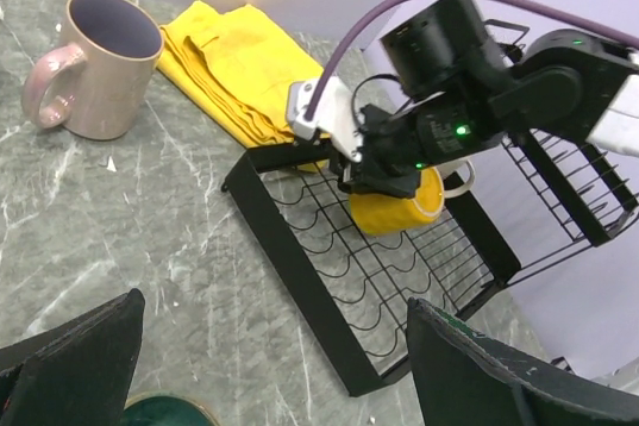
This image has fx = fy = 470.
Query: how wide the mug seen at (92, 80) is?
(1) 9 cm (2) 15 cm (3) 3 cm (4) 5 cm
Result: (1)
Query: Estimate the camera's range to the handle seen at (64, 57).
(1) 178 cm (2) 83 cm (3) 39 cm
Result: (3)
Query: What's the end-to-end length of the mug seen at (92, 80)?
(1) 14 cm (2) 7 cm
Result: (1)
Query: I want to know how far the mug seen at (92, 80) is from the camera.
(1) 75 cm (2) 135 cm (3) 23 cm (4) 42 cm
Result: (4)
